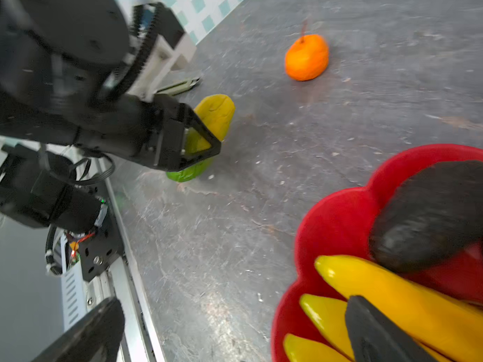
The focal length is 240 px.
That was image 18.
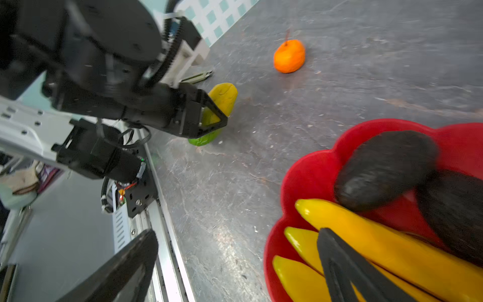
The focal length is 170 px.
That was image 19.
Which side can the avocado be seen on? Right.
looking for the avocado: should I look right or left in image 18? Right.
